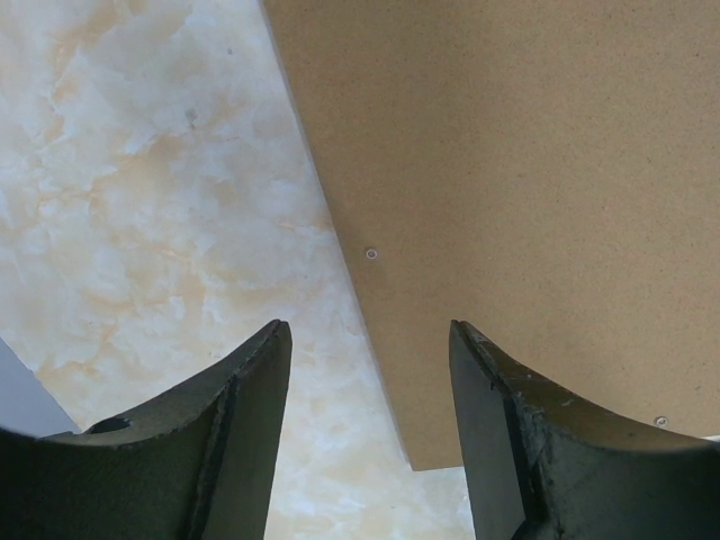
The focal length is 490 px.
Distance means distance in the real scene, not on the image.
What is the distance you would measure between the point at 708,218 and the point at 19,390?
343 mm

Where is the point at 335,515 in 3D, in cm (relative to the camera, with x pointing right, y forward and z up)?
(-1.3, 27.1, -13.7)

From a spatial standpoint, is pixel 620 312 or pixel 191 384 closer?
pixel 191 384

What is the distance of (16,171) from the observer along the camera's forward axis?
0.709ft

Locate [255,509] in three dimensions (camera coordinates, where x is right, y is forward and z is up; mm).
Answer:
(-23, 105, -52)

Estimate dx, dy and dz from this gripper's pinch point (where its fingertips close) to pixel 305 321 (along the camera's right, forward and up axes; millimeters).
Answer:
(-28, 75, -4)

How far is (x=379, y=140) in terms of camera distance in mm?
185

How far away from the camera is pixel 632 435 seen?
0.06 meters

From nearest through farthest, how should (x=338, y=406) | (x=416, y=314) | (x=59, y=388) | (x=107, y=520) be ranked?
(x=107, y=520) → (x=416, y=314) → (x=338, y=406) → (x=59, y=388)

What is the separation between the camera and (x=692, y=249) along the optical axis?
0.600 ft

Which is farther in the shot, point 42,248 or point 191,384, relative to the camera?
point 42,248

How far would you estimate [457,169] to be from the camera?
0.18m

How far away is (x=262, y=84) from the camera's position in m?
0.19

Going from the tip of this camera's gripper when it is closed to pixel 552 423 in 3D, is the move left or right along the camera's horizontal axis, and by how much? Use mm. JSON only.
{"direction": "right", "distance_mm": 26}

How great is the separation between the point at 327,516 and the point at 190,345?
0.408 feet

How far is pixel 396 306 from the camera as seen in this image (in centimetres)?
21.1

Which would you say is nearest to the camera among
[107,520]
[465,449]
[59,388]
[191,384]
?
[107,520]

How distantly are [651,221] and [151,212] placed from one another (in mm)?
205

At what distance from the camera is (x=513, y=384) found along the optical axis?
93 mm

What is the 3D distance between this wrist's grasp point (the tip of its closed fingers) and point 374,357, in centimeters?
7.9

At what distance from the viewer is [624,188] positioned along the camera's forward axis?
0.18 meters

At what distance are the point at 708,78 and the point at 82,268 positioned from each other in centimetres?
26.7

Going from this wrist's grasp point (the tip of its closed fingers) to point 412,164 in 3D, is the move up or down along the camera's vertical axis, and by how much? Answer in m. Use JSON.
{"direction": "up", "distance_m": 0.060}

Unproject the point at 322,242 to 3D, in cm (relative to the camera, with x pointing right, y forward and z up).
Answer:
(-1.6, 20.7, 1.2)

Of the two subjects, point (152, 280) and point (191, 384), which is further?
point (152, 280)

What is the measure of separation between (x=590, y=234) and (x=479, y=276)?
0.149 feet

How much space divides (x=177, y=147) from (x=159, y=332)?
0.09m
